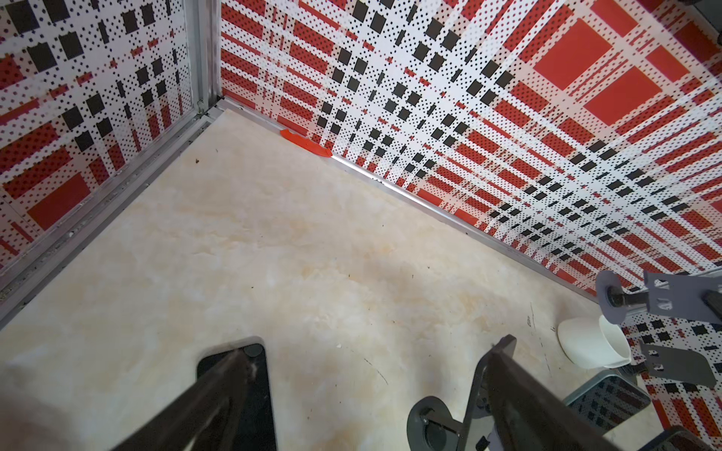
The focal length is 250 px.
Taking depth into account, what's the distance between point column 112, row 325 and point column 94, row 243? [cm] No need to be exact.
10
Has point column 560, row 240 got more than 30 cm of space between it and the camera? Return a boolean.
True
Depth to point column 112, row 325, please. [cm] No need to be exact.
27
